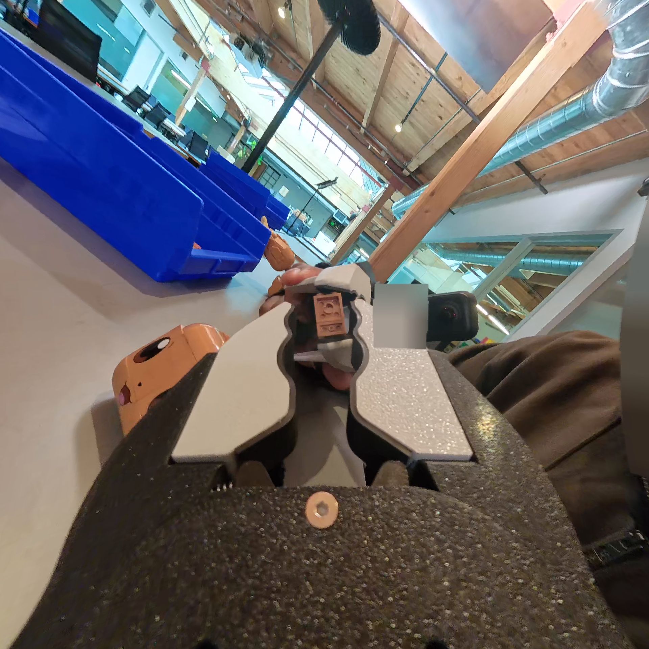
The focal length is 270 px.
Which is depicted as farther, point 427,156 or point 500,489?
point 427,156

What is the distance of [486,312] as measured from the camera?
434.5 centimetres

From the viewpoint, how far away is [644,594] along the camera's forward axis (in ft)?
0.55

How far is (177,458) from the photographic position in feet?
0.20

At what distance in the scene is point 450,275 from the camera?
4.11m

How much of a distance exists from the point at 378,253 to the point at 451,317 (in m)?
1.72

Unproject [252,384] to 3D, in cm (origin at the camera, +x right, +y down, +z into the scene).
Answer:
(-2.1, 1.8, 8.1)

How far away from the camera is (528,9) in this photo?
1655 mm

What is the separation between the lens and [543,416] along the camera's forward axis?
27.6cm

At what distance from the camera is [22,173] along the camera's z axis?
0.28m

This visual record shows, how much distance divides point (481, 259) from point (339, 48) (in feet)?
13.18

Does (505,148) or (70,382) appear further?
(505,148)

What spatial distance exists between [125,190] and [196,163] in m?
4.33

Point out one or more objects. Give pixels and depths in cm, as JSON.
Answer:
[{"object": "table", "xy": [52, 316], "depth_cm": 17.6}]

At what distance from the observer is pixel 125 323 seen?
214 mm

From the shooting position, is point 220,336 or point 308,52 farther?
point 308,52

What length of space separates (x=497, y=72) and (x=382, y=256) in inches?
53.27

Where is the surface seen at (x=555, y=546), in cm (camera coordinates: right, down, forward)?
(4.1, 3.9, 4.8)
